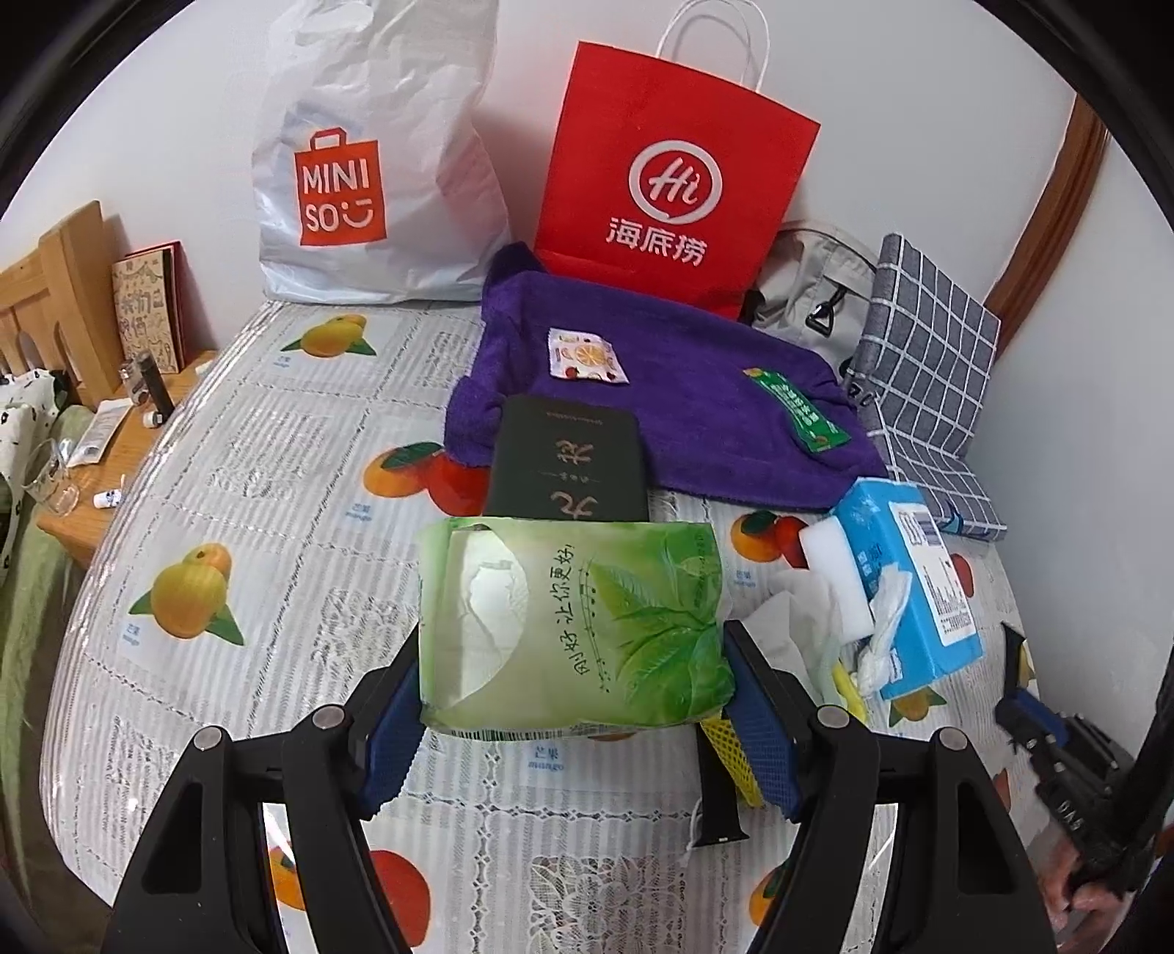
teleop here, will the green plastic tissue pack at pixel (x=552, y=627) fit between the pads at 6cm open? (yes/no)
yes

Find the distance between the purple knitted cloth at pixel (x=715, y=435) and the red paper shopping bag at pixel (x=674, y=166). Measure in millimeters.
around 247mm

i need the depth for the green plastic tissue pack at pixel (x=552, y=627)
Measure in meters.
around 0.095m

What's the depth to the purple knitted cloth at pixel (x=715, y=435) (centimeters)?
around 35.0cm

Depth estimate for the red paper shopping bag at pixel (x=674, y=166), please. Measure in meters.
around 0.307m

